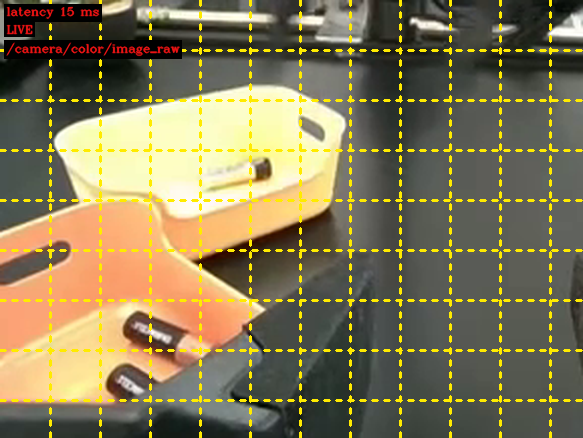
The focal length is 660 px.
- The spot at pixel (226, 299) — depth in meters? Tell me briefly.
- About 0.314m from the camera.
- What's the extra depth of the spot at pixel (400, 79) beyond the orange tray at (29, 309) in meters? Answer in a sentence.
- It's 0.302m farther away.
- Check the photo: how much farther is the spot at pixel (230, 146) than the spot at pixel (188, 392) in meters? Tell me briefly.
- Around 0.415m, I think.
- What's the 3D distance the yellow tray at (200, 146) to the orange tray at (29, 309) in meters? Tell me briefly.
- About 0.175m.
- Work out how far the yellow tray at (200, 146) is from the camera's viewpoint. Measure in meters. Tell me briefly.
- About 0.465m from the camera.
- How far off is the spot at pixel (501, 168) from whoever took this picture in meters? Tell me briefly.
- 0.464m.
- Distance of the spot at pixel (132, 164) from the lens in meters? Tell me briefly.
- Depth: 0.435m.
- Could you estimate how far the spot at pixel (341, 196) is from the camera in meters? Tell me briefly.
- 0.440m, roughly.
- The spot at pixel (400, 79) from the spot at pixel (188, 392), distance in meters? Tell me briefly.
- Looks like 0.596m.
